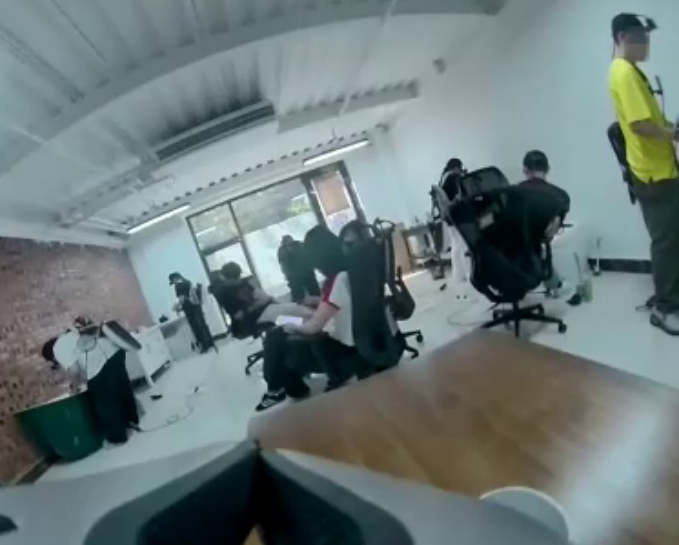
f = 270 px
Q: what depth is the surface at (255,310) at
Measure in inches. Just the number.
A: 107.6
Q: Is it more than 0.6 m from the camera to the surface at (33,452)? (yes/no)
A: Yes.
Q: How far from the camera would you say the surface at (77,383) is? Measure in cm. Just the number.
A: 159.0
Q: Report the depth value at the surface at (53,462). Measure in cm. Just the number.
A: 131.7
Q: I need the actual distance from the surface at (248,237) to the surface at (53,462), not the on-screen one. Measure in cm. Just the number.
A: 418.2
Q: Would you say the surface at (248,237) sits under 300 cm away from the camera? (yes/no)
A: No.
